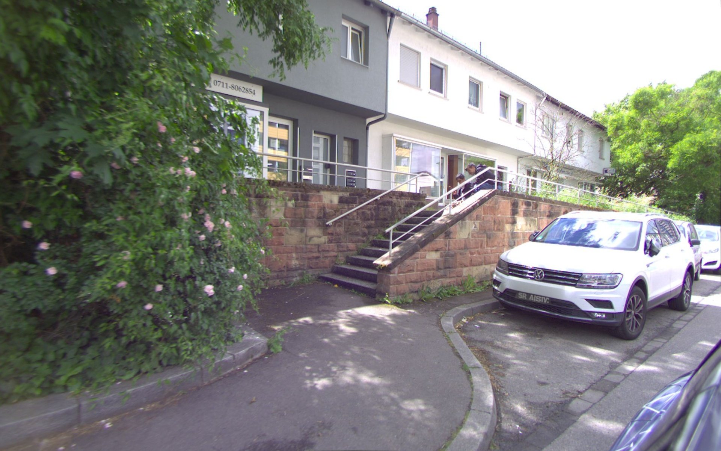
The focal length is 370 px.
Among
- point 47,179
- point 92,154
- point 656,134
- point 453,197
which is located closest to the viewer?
point 92,154

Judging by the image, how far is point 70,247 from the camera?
2.66m

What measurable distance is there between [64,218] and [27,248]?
3.74 feet

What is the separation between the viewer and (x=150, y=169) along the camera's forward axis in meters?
2.60

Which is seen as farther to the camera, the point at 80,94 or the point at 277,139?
the point at 277,139

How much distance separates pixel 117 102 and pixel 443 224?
5019 millimetres

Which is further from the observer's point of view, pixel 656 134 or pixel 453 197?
pixel 656 134

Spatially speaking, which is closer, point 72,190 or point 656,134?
point 72,190

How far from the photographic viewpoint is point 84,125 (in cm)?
238

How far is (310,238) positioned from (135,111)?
15.3 ft

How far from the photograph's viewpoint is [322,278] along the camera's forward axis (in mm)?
7124

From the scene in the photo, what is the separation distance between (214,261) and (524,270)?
14.1ft

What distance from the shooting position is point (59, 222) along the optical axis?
2.62 metres

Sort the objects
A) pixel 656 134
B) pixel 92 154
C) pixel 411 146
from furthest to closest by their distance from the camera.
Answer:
pixel 656 134, pixel 411 146, pixel 92 154

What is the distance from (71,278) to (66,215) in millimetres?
436

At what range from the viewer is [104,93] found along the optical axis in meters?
2.58

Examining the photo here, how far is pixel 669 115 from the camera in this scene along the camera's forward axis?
2075 centimetres

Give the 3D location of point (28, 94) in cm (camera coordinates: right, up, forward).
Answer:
(-211, 78, 241)

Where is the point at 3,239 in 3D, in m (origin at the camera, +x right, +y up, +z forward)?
(-2.50, -0.12, 2.64)

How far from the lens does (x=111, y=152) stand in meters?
2.54

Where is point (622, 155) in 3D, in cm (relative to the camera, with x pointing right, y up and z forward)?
(1648, 393, 2302)

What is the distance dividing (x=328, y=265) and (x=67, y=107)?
5.32m

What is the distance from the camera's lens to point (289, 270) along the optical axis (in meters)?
6.82
